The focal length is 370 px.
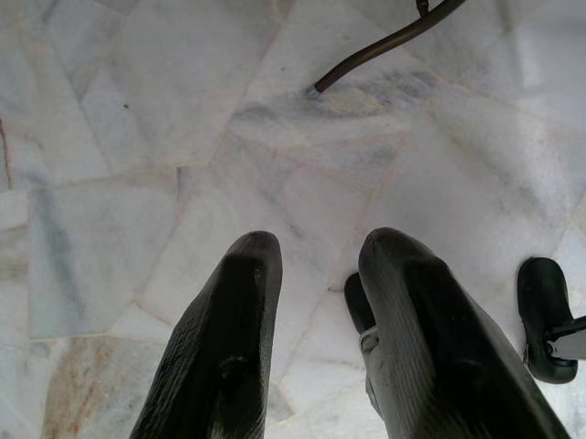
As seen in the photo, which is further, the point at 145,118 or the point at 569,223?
the point at 145,118

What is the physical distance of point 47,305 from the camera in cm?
78.7

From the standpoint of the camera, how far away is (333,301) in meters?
0.680

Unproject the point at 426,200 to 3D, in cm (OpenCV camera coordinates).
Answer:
(23.6, -3.7, 67.7)

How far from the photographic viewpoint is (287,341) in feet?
2.242

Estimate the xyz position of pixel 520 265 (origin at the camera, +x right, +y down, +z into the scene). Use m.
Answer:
(0.383, 0.076, 0.635)

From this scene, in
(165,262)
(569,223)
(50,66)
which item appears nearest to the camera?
(569,223)

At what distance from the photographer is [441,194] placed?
0.674 m

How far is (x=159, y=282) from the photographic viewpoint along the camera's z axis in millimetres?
750

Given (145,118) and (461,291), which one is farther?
(145,118)

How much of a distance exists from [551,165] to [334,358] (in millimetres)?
513

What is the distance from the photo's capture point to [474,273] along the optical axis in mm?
645

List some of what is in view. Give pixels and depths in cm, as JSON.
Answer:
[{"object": "tiled floor", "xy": [137, 118], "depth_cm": 81.5}]

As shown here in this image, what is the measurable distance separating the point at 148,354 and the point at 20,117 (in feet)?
2.066

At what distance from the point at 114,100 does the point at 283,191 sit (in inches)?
17.90

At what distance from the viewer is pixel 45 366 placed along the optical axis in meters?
0.773

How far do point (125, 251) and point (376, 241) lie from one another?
774 millimetres

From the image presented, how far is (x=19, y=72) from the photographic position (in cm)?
87.8
